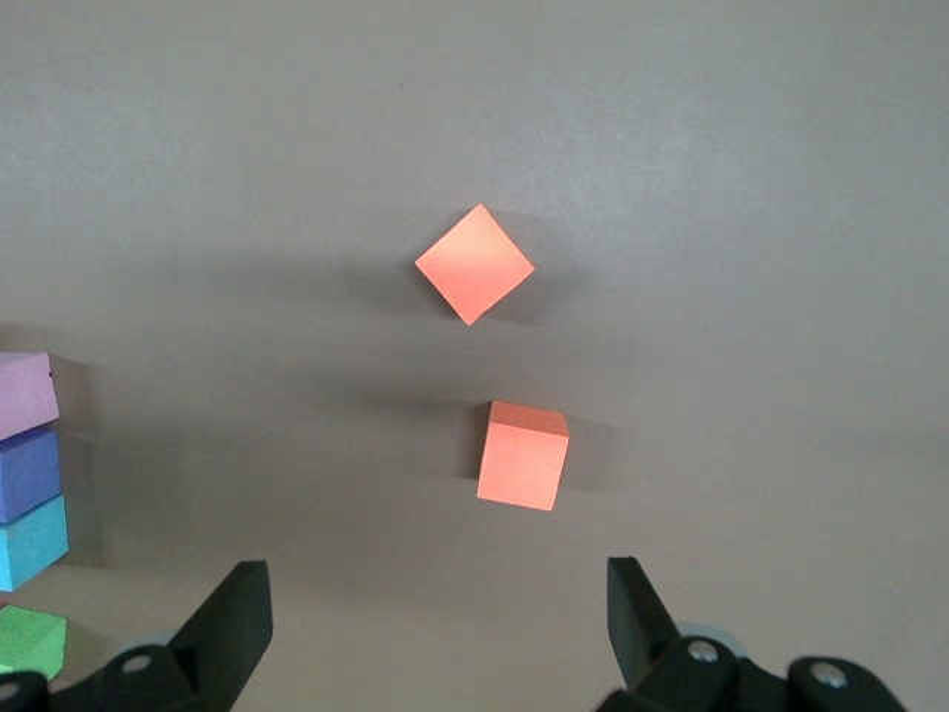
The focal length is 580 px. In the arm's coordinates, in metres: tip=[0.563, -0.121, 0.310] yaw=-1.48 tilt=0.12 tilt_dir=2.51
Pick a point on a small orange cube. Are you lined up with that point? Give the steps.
Small orange cube: pixel (472, 266)
Spot straight below the gripper: (491, 351)
Gap right in the image: about -0.010 m
Gap up in the image: about 0.072 m
Image right, in the arm's axes = (cos(yaw), sin(yaw)) = (cos(-1.48), sin(-1.48)) = (0.091, -0.996)
Image up, in the arm's axes = (-sin(yaw), cos(yaw)) = (0.996, 0.091)
Move = gap right * image right + gap up * image up = -0.010 * (0.091, -0.996) + 0.072 * (0.996, 0.091) = (0.071, 0.017) m
Goal = tip + move = (0.563, -0.121) + (0.071, 0.017) = (0.634, -0.104) m
Length of the move = sqrt(0.071^2 + 0.017^2) = 0.073 m
Lined up (within 0.02 m)? 0.073 >= 0.02, so no
